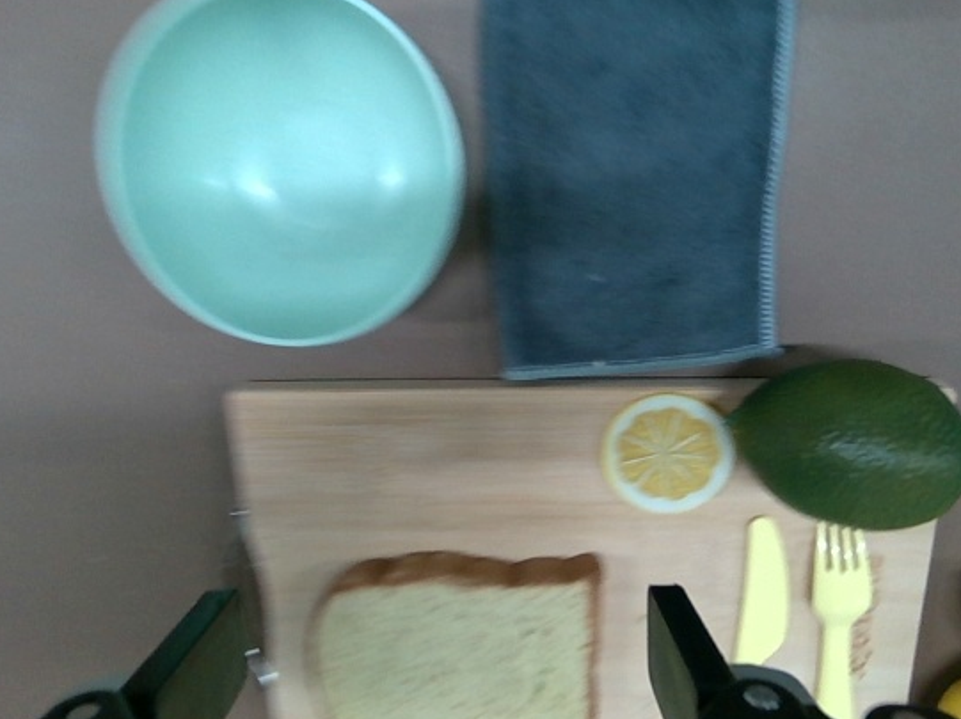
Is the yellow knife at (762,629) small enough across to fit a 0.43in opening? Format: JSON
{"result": false}
